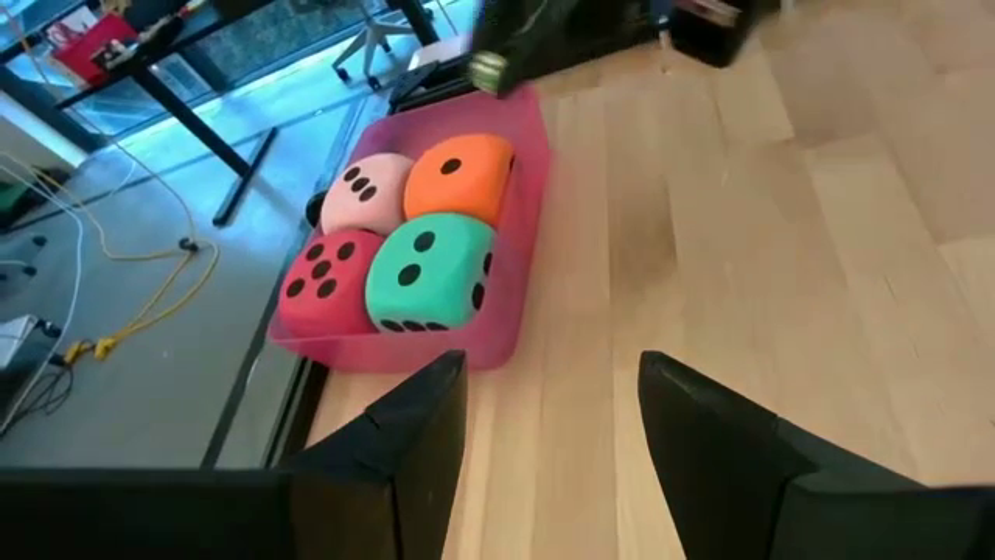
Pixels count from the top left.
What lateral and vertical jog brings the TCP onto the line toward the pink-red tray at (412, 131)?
Move the gripper 9.6 centimeters to the left and 2.9 centimeters up.
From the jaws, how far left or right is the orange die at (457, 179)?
4.3 centimeters to the left or so.
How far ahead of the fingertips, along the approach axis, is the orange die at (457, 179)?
Estimated 26.9 centimeters.
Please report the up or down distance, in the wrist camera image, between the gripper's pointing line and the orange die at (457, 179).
Should be 0.2 centimeters up.
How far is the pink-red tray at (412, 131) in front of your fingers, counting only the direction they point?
39.9 centimeters from the fingertips.
